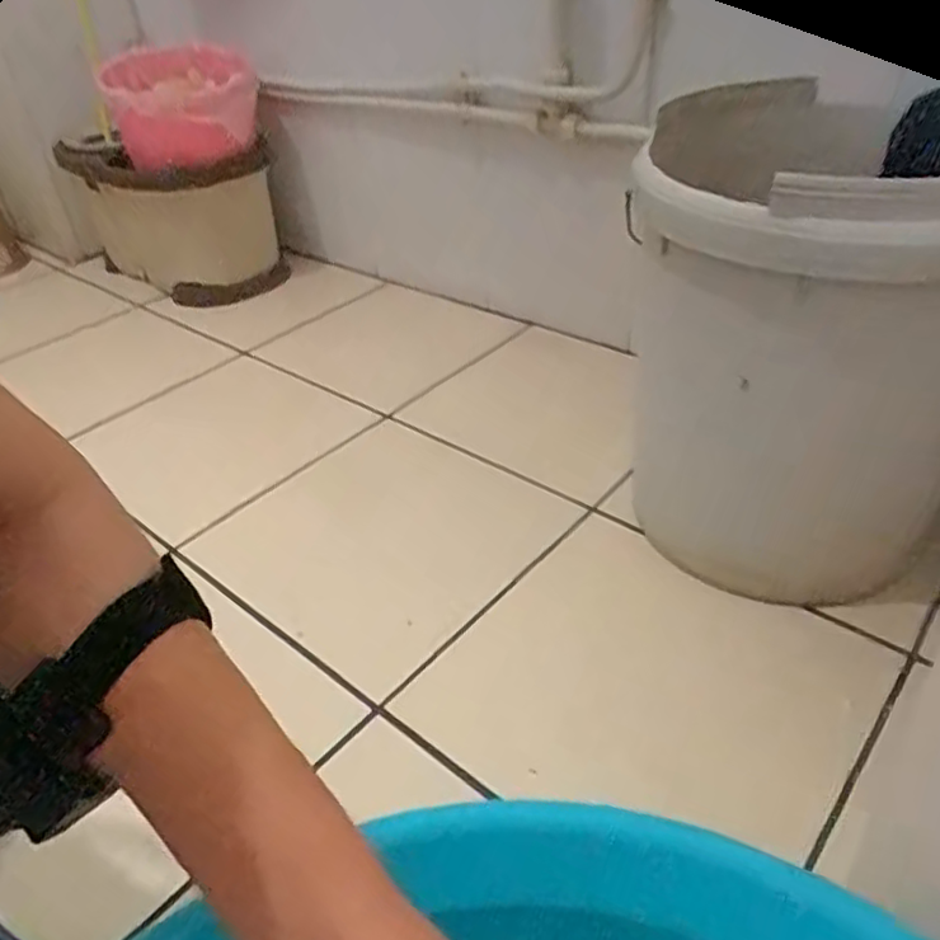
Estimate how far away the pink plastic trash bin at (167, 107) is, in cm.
122.6
